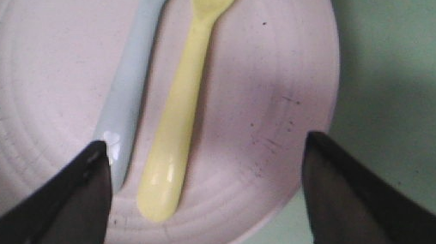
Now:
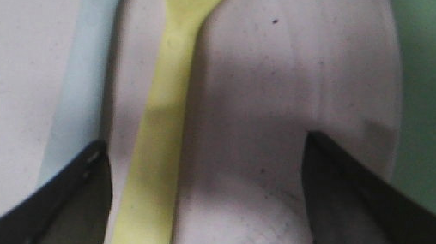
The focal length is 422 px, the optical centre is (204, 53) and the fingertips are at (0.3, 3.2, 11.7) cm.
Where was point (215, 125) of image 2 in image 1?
[221, 91]
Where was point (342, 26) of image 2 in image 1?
[307, 26]
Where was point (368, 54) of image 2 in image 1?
[322, 46]
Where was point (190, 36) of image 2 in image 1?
[207, 29]
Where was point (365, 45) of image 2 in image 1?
[320, 39]
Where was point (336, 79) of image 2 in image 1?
[302, 63]
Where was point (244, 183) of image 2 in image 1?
[238, 133]
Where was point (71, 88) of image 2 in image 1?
[126, 61]
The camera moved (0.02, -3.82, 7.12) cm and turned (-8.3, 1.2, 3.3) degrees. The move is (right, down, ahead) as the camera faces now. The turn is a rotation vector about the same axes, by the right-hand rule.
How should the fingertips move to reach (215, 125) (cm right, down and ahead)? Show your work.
Match in image 1: (221, 91)
Lens distortion: small
With the camera's turn undone = (221, 91) rotated by (8.3, -1.2, -3.3) degrees = (213, 29)
Shift in y = 29 - 125 = -96 px
Pixels from centre = 29 - 53 = -24 px
Depth = (focal length × move down - pixels from centre × move ahead) / shift = (422 × (-3.82) - (-24) × 7.12) / (-96) = (-1612.04 - (-170.88)) / (-96) = -1441.16 / (-96) = 15.0 cm
Right of the camera = (x - centre x) × depth / focal length = (215 - 204) × 15.0 / 422 = 0.4 cm
Down from the camera = (y - centre y) × depth / focal length = (125 - 53) × 15.0 / 422 = 2.6 cm
Offset = (right, down, depth) - fingertips = (0.4, 2.6, 15.0) - (0.3, 3.2, 11.7) = (0.1, -0.6, 3.3) cm
Is that point where the fingertips would close? no
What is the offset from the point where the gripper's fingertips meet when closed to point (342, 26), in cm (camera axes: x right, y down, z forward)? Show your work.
Match in image 1: (307, 26)
Lens distortion: small
With the camera's turn undone = (307, 26) rotated by (8.3, -1.2, -3.3) degrees = (296, -42)
Shift in y = -42 - 26 = -68 px
Pixels from centre = -42 - 53 = -95 px
Depth = (focal length × move down - pixels from centre × move ahead) / shift = (422 × (-3.82) - (-95) × 7.12) / (-68) = (-1612.04 - (-676.4)) / (-68) = -935.64 / (-68) = 13.8 cm
Right of the camera = (x - centre x) × depth / focal length = (342 - 204) × 13.8 / 422 = 4.5 cm
Down from the camera = (y - centre y) × depth / focal length = (26 - 53) × 13.8 / 422 = -0.9 cm
Offset = (right, down, depth) - fingertips = (4.5, -0.9, 13.8) - (0.3, 3.2, 11.7) = (4.2, -4.1, 2.1) cm
Is that point where the fingertips would close? no
